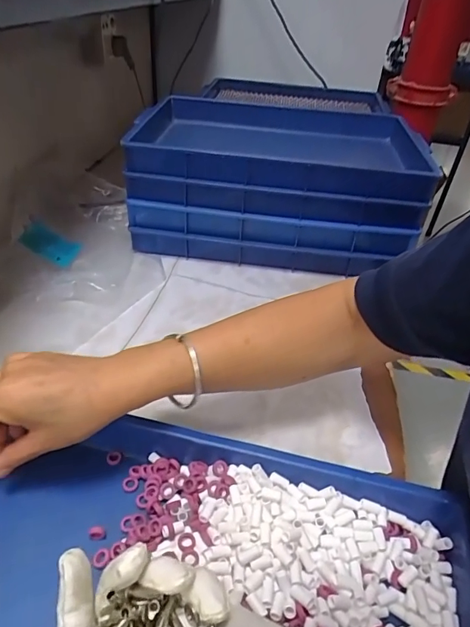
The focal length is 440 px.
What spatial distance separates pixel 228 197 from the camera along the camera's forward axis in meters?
0.610

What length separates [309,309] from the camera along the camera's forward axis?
388 mm

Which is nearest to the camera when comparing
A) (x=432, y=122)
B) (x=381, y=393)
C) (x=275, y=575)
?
(x=275, y=575)

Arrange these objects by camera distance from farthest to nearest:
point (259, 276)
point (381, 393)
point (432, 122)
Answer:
1. point (432, 122)
2. point (259, 276)
3. point (381, 393)

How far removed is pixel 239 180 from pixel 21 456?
1.383 feet

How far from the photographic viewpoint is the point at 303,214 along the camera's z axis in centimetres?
60.9

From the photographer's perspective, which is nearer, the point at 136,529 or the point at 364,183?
the point at 136,529

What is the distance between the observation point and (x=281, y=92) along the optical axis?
115.0 cm

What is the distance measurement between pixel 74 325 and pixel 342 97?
932 mm

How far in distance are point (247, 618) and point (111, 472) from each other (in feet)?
0.640

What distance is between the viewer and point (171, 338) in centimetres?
36.7

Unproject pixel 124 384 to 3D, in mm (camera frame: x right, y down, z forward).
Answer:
(-83, 54, 336)

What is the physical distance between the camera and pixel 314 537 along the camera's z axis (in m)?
0.345

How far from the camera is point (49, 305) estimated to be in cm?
56.6

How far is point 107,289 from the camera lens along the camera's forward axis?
0.577 meters

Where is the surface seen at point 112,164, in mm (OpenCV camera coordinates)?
(-283, -343, 1025)

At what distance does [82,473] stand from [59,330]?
207 millimetres

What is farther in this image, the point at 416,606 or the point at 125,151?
the point at 125,151

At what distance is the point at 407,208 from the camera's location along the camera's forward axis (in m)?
0.596

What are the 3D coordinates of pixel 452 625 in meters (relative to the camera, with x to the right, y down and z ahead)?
(0.148, 0.212, 0.302)

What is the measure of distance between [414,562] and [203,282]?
16.69 inches

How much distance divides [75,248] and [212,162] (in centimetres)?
23.8

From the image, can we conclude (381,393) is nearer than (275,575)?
No
